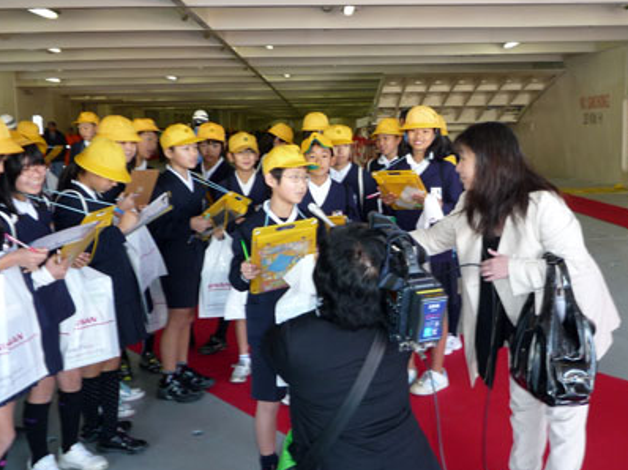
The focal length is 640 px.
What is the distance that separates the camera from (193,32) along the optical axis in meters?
10.5

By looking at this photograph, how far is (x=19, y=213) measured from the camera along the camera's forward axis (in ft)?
8.49

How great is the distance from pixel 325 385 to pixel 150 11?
9.22 meters

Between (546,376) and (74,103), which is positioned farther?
(74,103)

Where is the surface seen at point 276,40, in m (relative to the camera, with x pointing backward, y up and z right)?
(-10.99, 3.35, -0.63)

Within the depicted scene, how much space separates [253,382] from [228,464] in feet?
2.29

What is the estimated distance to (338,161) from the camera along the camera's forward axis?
4.72 metres

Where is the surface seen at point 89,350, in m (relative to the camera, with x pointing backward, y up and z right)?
(-2.86, -0.49, -0.95)

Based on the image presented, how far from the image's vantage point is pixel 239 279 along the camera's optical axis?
8.53 ft

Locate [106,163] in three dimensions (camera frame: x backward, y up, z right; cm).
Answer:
(-299, 33, -93)

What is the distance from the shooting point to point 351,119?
31875 mm

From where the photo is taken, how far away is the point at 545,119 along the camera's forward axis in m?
17.2

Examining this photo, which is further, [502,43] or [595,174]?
[595,174]

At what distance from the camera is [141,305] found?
11.2 feet

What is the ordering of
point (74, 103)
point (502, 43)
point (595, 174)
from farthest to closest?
point (74, 103)
point (595, 174)
point (502, 43)

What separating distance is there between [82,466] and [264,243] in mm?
1416

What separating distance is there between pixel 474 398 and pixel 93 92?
1798cm

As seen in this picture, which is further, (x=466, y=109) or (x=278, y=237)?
(x=466, y=109)

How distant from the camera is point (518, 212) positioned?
7.08 ft

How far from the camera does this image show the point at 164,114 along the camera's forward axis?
96.2ft

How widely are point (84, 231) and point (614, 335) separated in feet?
11.8

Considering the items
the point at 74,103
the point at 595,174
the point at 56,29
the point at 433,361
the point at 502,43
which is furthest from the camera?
the point at 74,103

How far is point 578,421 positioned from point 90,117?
6.41 meters
